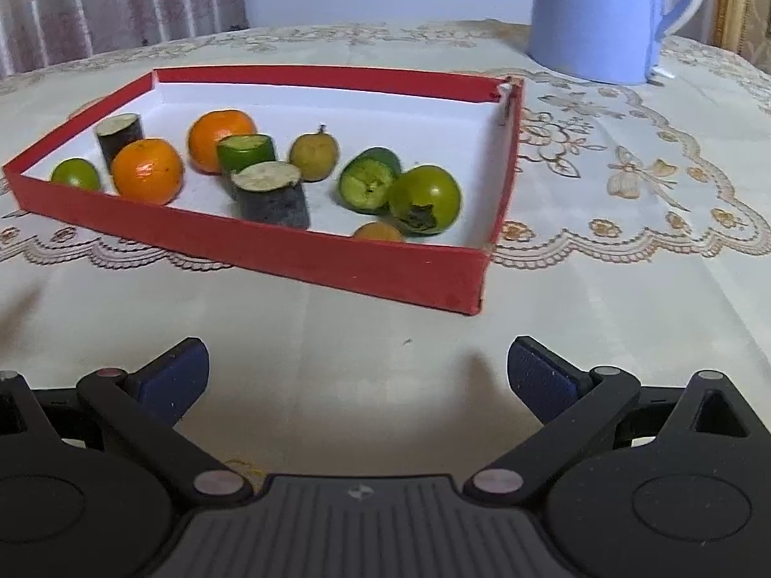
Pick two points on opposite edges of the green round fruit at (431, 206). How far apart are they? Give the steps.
Physical span ≈ 3.3 cm
Edge pixels: (400, 175), (450, 225)
Span in pixels = sqrt((450 - 400)^2 + (225 - 175)^2) = 71 px
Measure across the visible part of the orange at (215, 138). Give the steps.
Physical span ≈ 4.3 cm
Edge pixels: (193, 162), (240, 111)
Span in pixels = sqrt((240 - 193)^2 + (162 - 111)^2) = 69 px
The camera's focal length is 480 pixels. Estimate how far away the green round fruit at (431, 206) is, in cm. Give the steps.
Distance from the camera = focal length * physical span / span in pixels = 480 * 3.3 / 71 = 22.3 cm
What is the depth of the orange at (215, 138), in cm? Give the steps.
Distance from the camera = focal length * physical span / span in pixels = 480 * 4.3 / 69 = 29.9 cm
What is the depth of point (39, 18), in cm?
80.6
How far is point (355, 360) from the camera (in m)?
0.179
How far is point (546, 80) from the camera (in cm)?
41.6
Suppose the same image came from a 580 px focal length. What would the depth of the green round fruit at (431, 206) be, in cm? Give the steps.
Distance from the camera = focal length * physical span / span in pixels = 580 * 3.3 / 71 = 27.0 cm
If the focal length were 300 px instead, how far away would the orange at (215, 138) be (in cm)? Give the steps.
Distance from the camera = focal length * physical span / span in pixels = 300 * 4.3 / 69 = 18.7 cm
